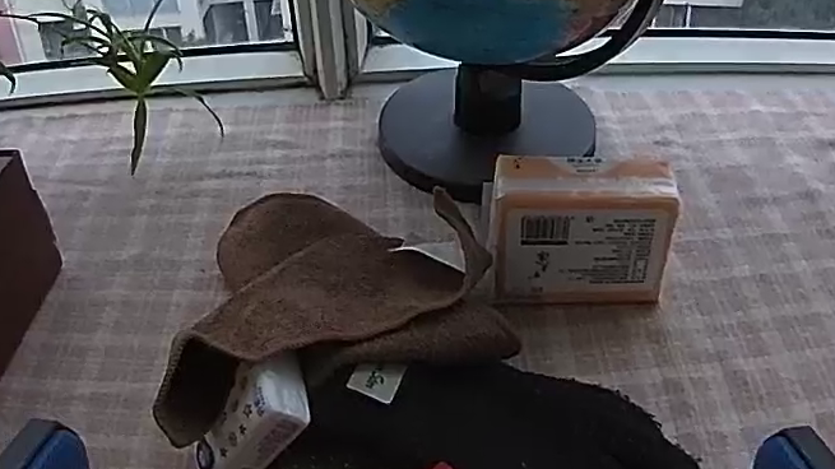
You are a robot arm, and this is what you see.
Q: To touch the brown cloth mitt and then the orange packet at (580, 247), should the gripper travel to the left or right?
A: right
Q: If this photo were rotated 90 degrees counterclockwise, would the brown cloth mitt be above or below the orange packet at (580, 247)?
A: below
